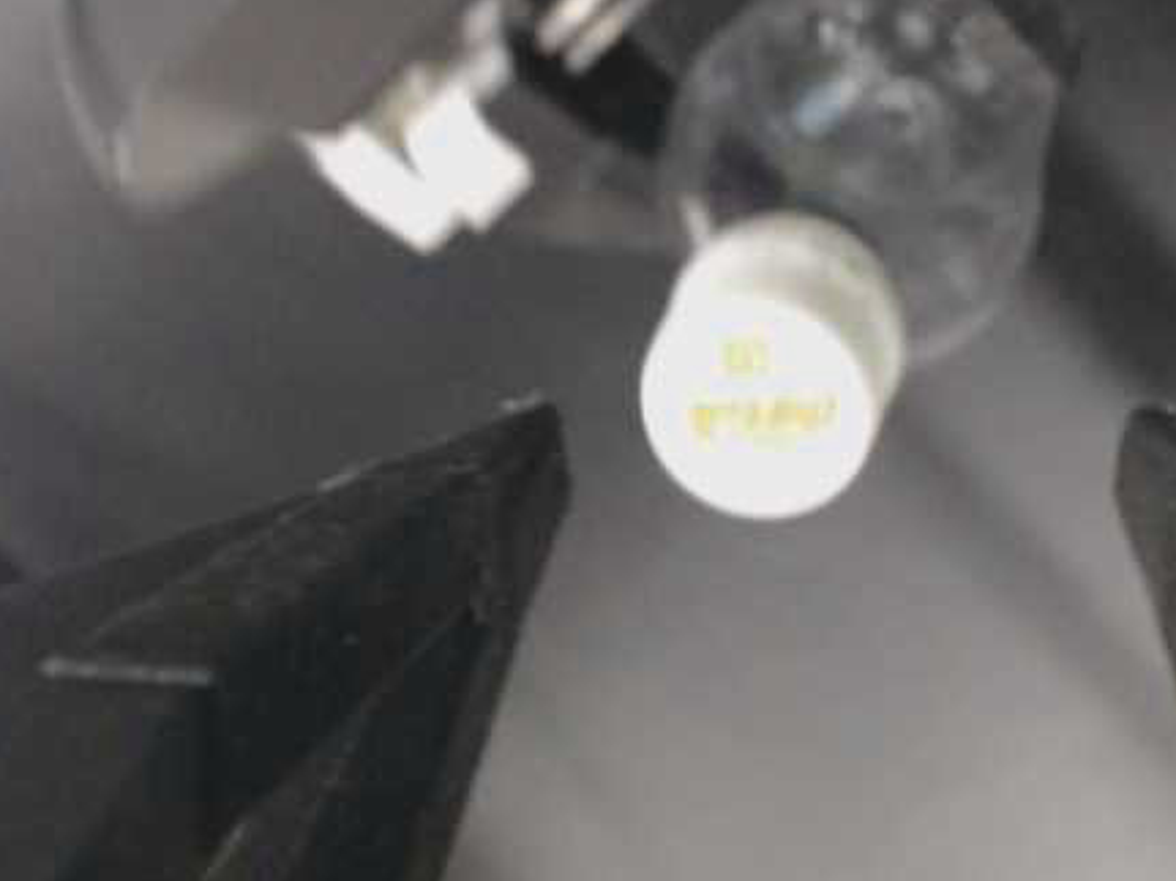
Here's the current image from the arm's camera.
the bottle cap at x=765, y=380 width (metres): 0.031
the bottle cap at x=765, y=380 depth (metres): 0.226
